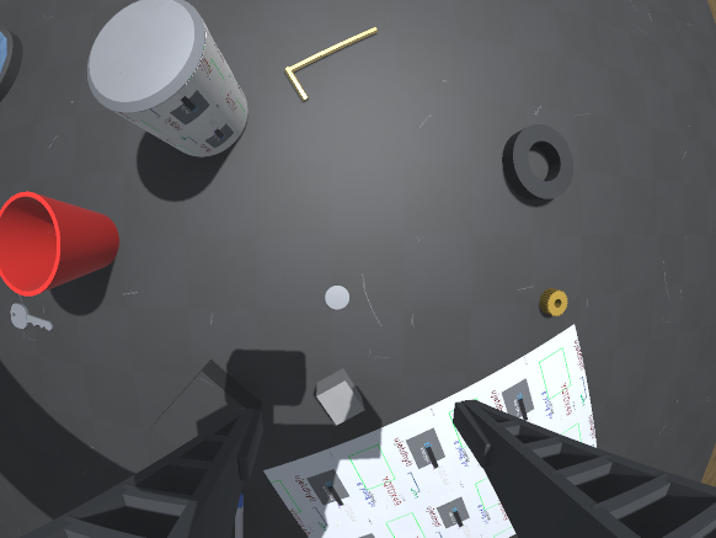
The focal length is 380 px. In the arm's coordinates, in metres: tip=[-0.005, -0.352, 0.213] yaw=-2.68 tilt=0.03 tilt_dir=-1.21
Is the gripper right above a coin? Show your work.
Coin: pixel (337, 297)
Spot straight below the gripper: (335, 303)
Gap right in the picture ≈ 0.001 m
Gap up in the picture ≈ 0.005 m
Picture right, in the arm's axes = (cos(yaw), sin(yaw)) = (cos(-2.68), sin(-2.68)) = (-0.895, -0.445)
Picture up, in the arm's axes = (-sin(yaw), cos(yaw)) = (0.445, -0.895)
Move = gap right × picture right + gap up × picture up = 0.001 × (-0.895, -0.445) + 0.005 × (0.445, -0.895) = (0.001, -0.005) m
New position = tip + move = (-0.005, -0.352) + (0.001, -0.005) = (-0.004, -0.357) m
Distance to move = √(0.001² + (-0.005)²) = 0.005 m
Lined up (within 0.02 m)? 0.005 < 0.02, so yes
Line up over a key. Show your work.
Key: pixel (25, 318)
Spot straight below the gripper: (335, 303)
Gap right in the picture ≈ -0.284 m
Gap up in the picture ≈ -0.019 m
Picture right, in the arm's axes = (cos(yaw), sin(yaw)) = (cos(-2.68), sin(-2.68)) = (-0.895, -0.445)
Picture up, in the arm's axes = (-sin(yaw), cos(yaw)) = (0.445, -0.895)
Move = gap right × picture right + gap up × picture up = -0.284 × (-0.895, -0.445) + (-0.019) × (0.445, -0.895) = (0.246, 0.143) m
New position = tip + move = (-0.005, -0.352) + (0.246, 0.143) = (0.241, -0.209) m
Distance to move = √(0.246² + 0.143²) = 0.285 m
Lined up before the move (within 0.02 m)? 0.285 ≥ 0.02, so no
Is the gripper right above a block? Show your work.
Block: pixel (340, 397)
Spot straight below the gripper: (335, 303)
Gap right in the picture ≈ 0.002 m
Gap up in the picture ≈ -0.063 m
Picture right, in the arm's axes = (cos(yaw), sin(yaw)) = (cos(-2.68), sin(-2.68)) = (-0.895, -0.445)
Picture up, in the arm's axes = (-sin(yaw), cos(yaw)) = (0.445, -0.895)
Move = gap right × picture right + gap up × picture up = 0.002 × (-0.895, -0.445) + (-0.063) × (0.445, -0.895) = (-0.030, 0.055) m
New position = tip + move = (-0.005, -0.352) + (-0.030, 0.055) = (-0.035, -0.297) m
Distance to move = √((-0.030)² + 0.055²) = 0.063 m
Lined up (within 0.02 m)? 0.063 ≥ 0.02, so no
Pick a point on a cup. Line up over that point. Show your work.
Cup: pixel (36, 243)
Spot straight below the gripper: (335, 303)
Gap right in the picture ≈ -0.219 m
Gap up in the picture ≈ 0.050 m
Picture right, in the arm's axes = (cos(yaw), sin(yaw)) = (cos(-2.68), sin(-2.68)) = (-0.895, -0.445)
Picture up, in the arm's axes = (-sin(yaw), cos(yaw)) = (0.445, -0.895)
Move = gap right × picture right + gap up × picture up = -0.219 × (-0.895, -0.445) + 0.050 × (0.445, -0.895) = (0.218, 0.053) m
New position = tip + move = (-0.005, -0.352) + (0.218, 0.053) = (0.213, -0.299) m
Distance to move = √(0.218² + 0.053²) = 0.224 m
Lined up before the move (within 0.02 m)? 0.224 ≥ 0.02, so no
